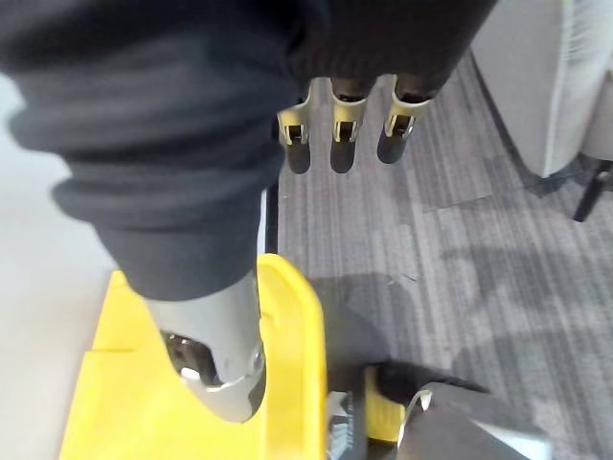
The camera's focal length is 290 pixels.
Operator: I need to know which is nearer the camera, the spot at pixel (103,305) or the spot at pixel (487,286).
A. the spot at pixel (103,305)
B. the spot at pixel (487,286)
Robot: A. the spot at pixel (103,305)
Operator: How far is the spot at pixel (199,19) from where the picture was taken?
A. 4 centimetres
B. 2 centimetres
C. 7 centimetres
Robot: A. 4 centimetres
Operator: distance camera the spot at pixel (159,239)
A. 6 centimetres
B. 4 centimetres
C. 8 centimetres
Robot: A. 6 centimetres
